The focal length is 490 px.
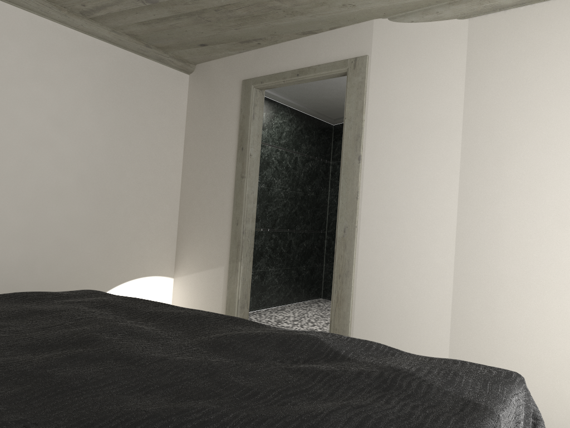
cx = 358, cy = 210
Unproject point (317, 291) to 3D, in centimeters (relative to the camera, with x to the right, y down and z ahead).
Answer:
(-65, 127, 767)

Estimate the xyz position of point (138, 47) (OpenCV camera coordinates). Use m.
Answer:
(-2.06, -1.52, 4.56)

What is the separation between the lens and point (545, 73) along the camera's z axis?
3031 mm

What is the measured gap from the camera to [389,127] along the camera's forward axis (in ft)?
11.9

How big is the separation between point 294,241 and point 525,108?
458 cm

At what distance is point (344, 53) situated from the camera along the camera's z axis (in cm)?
389

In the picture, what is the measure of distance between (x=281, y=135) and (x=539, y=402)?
15.9 ft

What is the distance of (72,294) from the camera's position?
2341 mm

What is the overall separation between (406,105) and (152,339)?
8.25 ft

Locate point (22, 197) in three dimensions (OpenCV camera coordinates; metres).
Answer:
(-2.62, -0.10, 3.80)

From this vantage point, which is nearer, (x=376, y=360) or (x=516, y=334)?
(x=376, y=360)

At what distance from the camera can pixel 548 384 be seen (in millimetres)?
2906

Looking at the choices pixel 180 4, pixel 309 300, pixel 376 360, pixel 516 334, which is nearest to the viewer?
pixel 376 360

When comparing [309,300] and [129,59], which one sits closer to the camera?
[129,59]

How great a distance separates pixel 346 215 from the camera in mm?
3751

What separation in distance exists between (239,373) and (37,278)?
344 cm

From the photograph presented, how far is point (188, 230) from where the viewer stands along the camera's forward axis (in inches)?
198

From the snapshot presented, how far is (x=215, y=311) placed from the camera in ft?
15.4

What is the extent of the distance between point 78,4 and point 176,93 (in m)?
1.34

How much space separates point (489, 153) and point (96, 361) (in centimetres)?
260

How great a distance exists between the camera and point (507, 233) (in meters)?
3.11

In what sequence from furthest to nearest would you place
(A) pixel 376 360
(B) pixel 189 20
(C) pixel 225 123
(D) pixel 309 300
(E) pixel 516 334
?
(D) pixel 309 300 → (C) pixel 225 123 → (B) pixel 189 20 → (E) pixel 516 334 → (A) pixel 376 360

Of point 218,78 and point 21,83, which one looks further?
point 218,78
